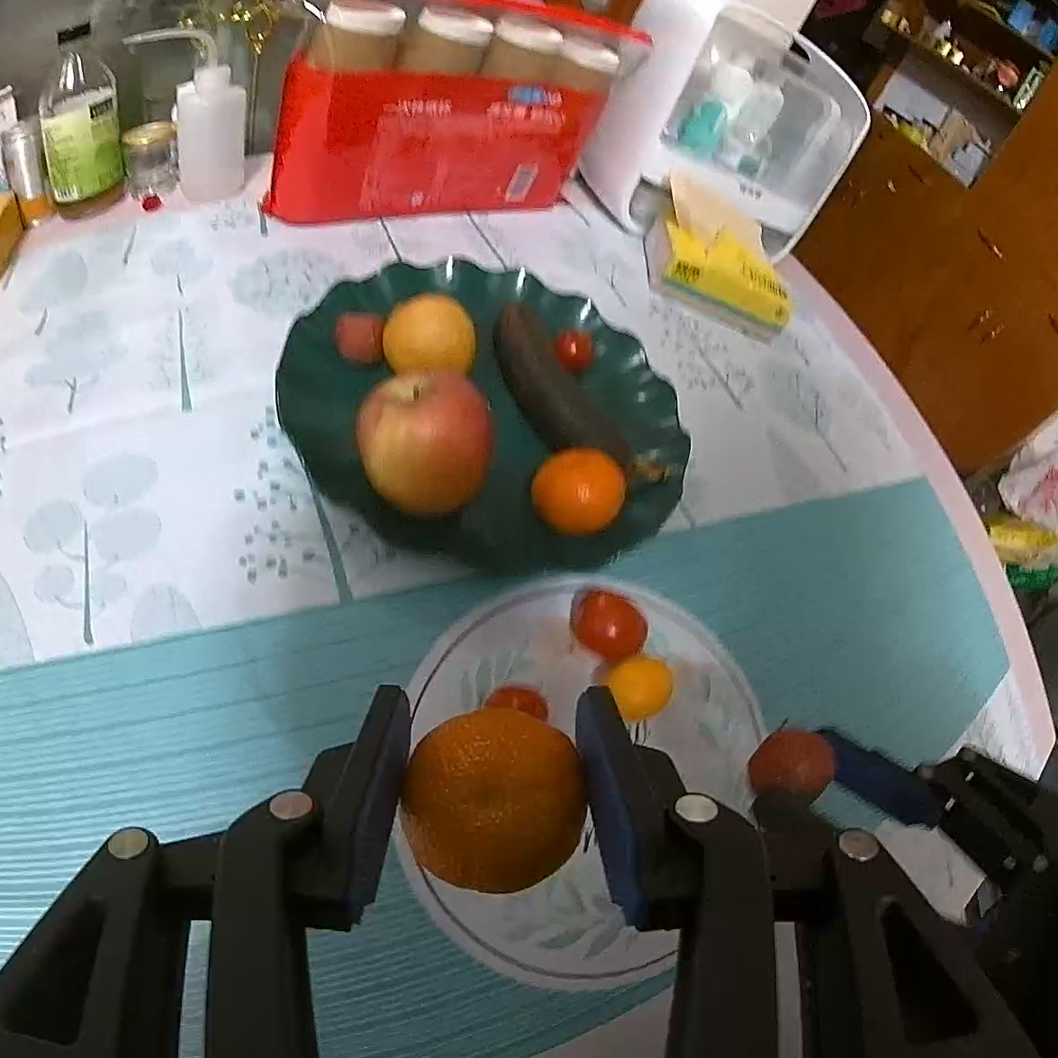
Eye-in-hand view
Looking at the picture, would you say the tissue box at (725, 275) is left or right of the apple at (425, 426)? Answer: Right
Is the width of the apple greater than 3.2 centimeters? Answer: Yep
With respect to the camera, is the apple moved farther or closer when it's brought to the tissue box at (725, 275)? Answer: Farther
